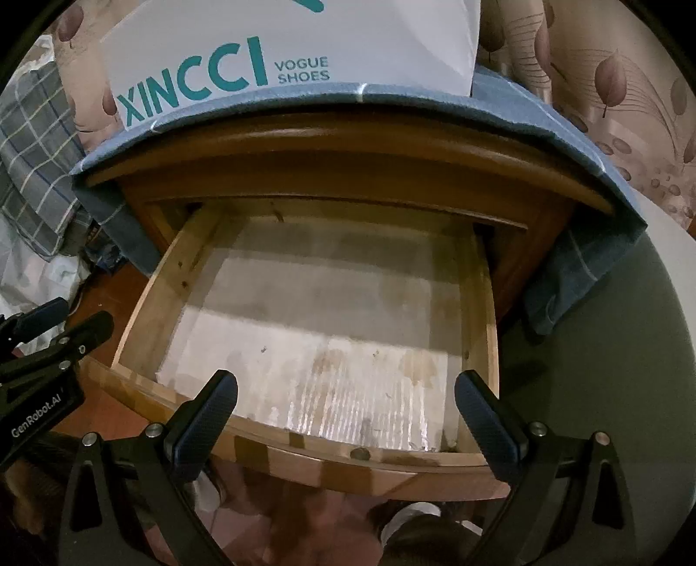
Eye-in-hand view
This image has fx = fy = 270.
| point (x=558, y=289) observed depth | 17.5 centimetres |
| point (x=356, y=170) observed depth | 16.7 centimetres |
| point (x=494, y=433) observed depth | 6.9 centimetres |
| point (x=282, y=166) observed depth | 17.4 centimetres |
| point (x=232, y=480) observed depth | 39.4 centimetres |
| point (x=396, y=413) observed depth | 23.4 centimetres |
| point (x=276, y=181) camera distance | 18.7 centimetres |
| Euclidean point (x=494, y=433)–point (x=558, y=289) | 17.6 centimetres |
